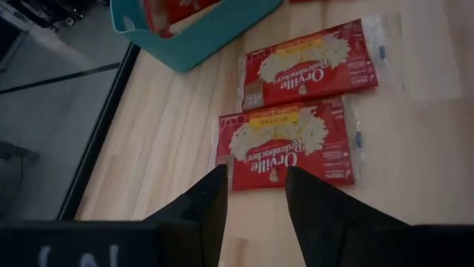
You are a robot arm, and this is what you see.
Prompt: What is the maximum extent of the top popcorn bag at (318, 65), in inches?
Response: approximately 6.9 in

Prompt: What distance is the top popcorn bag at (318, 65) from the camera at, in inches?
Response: approximately 11.4 in

